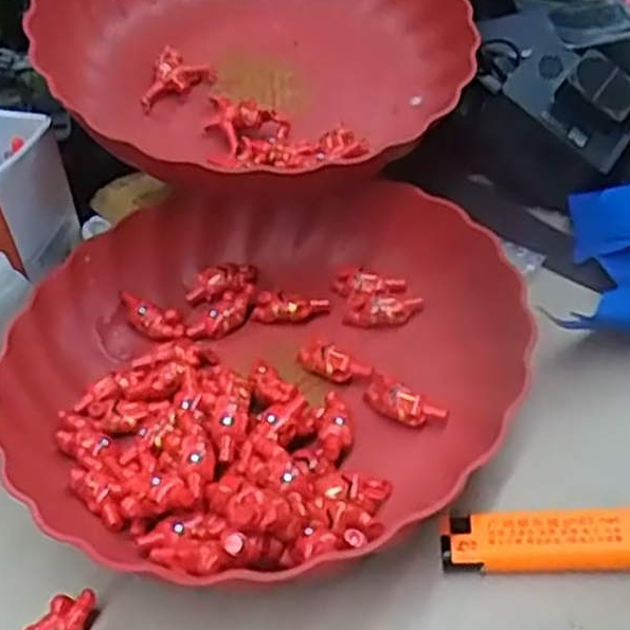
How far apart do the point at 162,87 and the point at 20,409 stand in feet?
0.67

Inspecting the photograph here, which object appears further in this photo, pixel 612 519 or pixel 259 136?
pixel 259 136

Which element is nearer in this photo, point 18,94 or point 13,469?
point 13,469

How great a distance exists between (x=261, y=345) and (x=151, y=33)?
8.81 inches

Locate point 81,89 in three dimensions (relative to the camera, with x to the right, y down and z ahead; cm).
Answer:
(-13.3, -12.8, 48.0)

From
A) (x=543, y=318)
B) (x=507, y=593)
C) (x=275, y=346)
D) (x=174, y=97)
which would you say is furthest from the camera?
(x=174, y=97)

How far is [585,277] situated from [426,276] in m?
0.09

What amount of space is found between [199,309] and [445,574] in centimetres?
21.0

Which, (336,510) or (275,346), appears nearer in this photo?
(336,510)

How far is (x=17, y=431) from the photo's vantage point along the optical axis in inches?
15.27

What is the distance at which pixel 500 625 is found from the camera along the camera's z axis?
1.075ft

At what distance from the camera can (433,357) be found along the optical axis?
16.59 inches

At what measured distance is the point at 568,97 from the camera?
481 millimetres

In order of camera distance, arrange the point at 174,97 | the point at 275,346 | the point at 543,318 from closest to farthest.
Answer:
the point at 543,318, the point at 275,346, the point at 174,97

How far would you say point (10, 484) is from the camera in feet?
1.15

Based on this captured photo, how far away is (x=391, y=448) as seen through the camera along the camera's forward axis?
39.0 cm

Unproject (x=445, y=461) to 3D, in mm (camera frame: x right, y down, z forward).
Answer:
(58, 65, 378)

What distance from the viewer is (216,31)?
54.6 centimetres

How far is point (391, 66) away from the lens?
52.7 cm

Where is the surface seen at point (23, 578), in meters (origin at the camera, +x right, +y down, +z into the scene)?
(-0.125, 0.113, 0.365)

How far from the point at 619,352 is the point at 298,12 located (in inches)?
12.14

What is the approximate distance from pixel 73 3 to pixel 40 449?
0.27m

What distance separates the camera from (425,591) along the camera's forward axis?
0.34 meters
